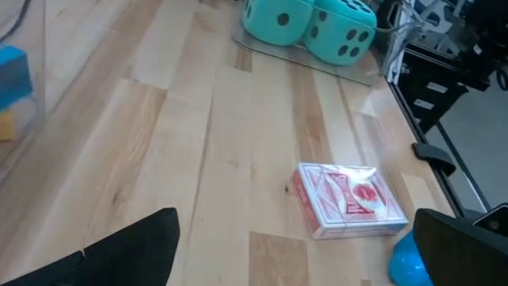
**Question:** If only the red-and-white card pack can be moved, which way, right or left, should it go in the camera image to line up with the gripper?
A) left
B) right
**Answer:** A)

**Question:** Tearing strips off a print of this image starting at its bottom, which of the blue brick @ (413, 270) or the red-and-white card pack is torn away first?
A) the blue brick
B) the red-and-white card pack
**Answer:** A)

